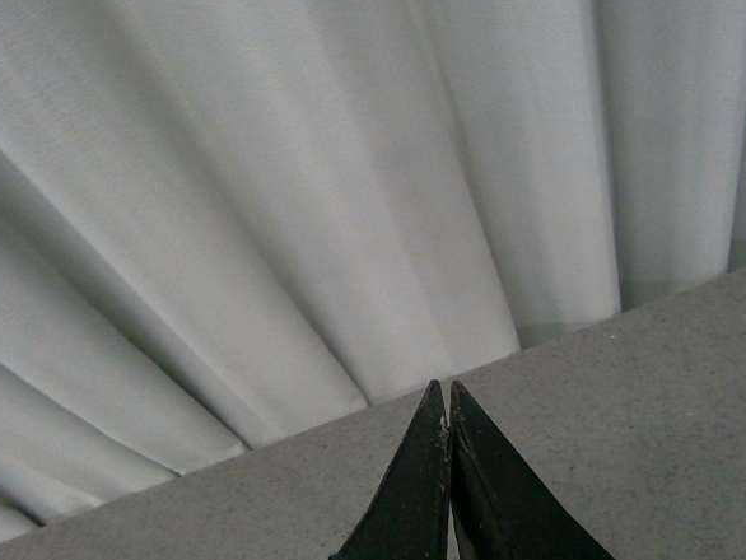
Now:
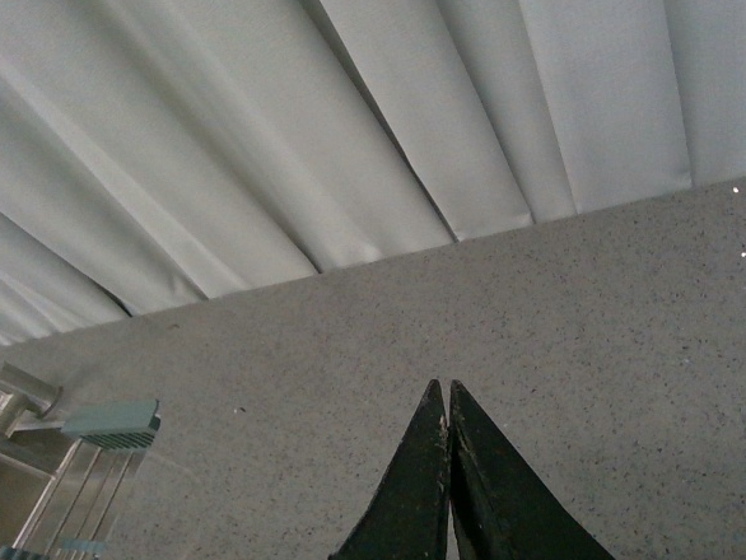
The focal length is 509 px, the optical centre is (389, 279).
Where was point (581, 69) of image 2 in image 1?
[233, 353]
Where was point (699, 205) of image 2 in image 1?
[368, 428]
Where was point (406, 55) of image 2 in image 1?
[66, 360]
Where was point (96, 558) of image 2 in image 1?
out of view
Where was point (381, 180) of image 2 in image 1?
[78, 444]
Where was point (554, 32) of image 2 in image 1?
[198, 335]
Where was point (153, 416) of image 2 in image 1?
out of view
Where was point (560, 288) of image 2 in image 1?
[262, 526]
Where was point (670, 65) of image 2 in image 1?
[310, 337]
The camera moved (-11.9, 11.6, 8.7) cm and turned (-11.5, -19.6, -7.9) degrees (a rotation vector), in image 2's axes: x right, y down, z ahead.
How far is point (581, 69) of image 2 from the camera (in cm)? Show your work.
In image 1: (233, 353)
Lens distortion: small
Without the rotation = (233, 353) rotated by (11.5, 19.6, 7.9) degrees = (411, 239)
Shift in x = 411 - 581 = -170 px
Pixels from centre = 411 - 389 = 22 px
Depth = (focal length · move right - pixels from centre · move ahead) / shift = (509 · (-11.9) - 22 · 8.7) / (-170) = (-6057.1 - 191.4) / (-170) = -6248.5 / (-170) = 36.8 cm
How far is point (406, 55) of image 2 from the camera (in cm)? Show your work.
In image 1: (66, 360)
Lens distortion: small
Without the rotation = (66, 360) rotated by (11.5, 19.6, 7.9) degrees = (274, 225)
Shift in y = 225 - 55 = 170 px
Pixels from centre = 225 - 279 = -54 px
Depth = (focal length · move down - pixels from centre · move ahead) / shift = (509 · 11.6 - (-54) · 8.7) / 170 = (5904.4 - (-469.8)) / 170 = 6374.2 / 170 = 37.5 cm
